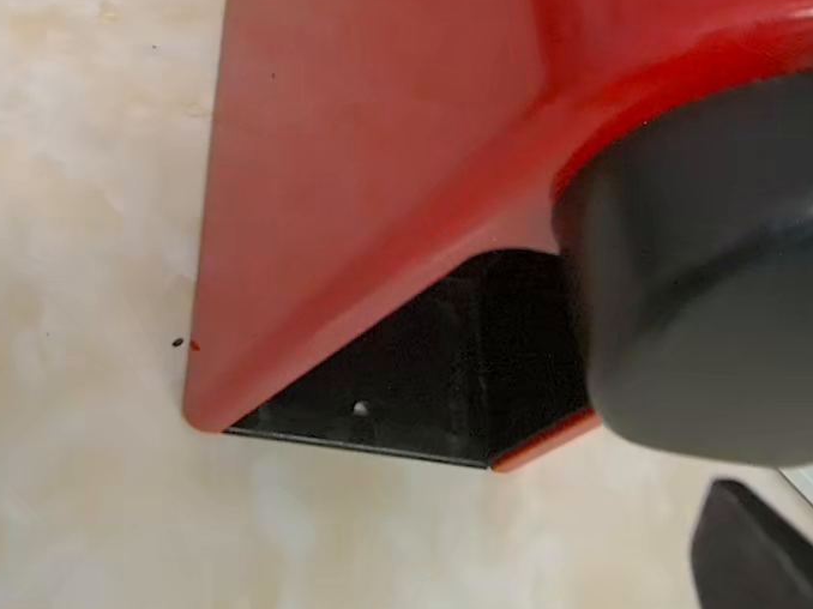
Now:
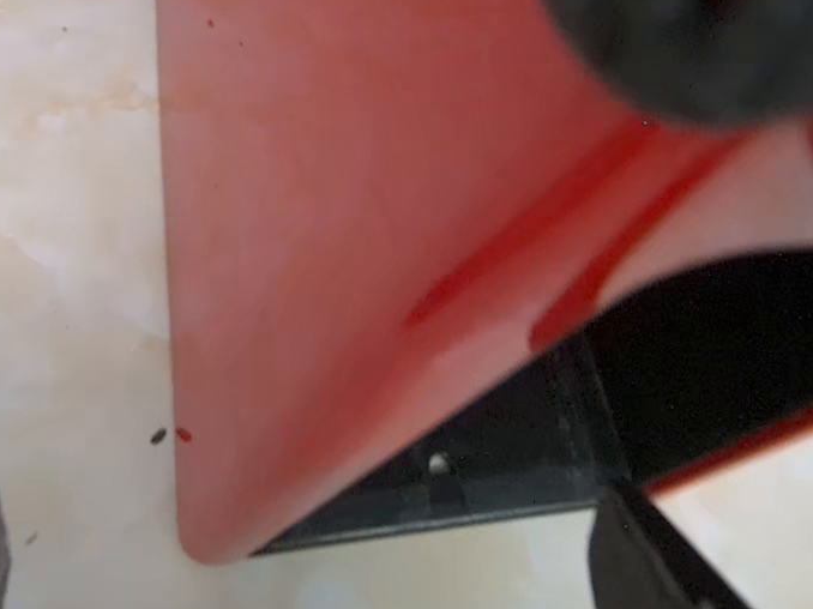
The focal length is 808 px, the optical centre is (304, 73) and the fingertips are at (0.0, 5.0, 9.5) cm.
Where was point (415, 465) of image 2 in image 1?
[345, 405]
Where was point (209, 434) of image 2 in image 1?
[211, 347]
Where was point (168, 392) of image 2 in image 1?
[189, 316]
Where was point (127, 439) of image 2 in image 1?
[157, 339]
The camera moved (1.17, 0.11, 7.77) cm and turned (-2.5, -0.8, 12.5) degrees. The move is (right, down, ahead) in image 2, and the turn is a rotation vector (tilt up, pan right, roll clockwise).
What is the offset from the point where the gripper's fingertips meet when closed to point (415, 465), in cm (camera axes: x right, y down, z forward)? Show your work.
Same point in image 1: (345, 405)
Lens distortion: small
Corrected for the turn = (345, 405) rotated by (2.5, 0.8, -12.5) degrees = (422, 348)
Parallax in y = 348 - 465 = -117 px
Pixels from centre = 348 - 73 = 275 px
Depth = (focal length · move down - pixels from centre · move ahead) / parallax = (808 · 0.11 - 275 · 7.77) / (-117) = (88.88 - 2136.75) / (-117) = -2047.87 / (-117) = 17.5 cm
Right of the camera ≈ 2.4 cm
Down from the camera ≈ 8.0 cm
Offset = (right, down, depth) - fingertips = (2.4, 8.0, 17.5) - (0.0, 5.0, 9.5) = (2.4, 3.0, 8.0) cm
Is that point where the fingertips would close? no
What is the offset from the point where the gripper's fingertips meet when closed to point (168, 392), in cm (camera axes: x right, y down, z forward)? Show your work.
Same point in image 1: (189, 316)
Lens distortion: small
Corrected for the turn = (189, 316) rotated by (2.5, 0.8, -12.5) degrees = (252, 296)
Parallax in y = 296 - 392 = -96 px
Pixels from centre = 296 - 73 = 223 px
Depth = (focal length · move down - pixels from centre · move ahead) / parallax = (808 · 0.11 - 223 · 7.77) / (-96) = (88.88 - 1732.71) / (-96) = -1643.83 / (-96) = 17.1 cm
Right of the camera ≈ -2.9 cm
Down from the camera ≈ 6.3 cm
Offset = (right, down, depth) - fingertips = (-2.9, 6.3, 17.1) - (0.0, 5.0, 9.5) = (-2.9, 1.3, 7.6) cm
Is that point where the fingertips would close? no
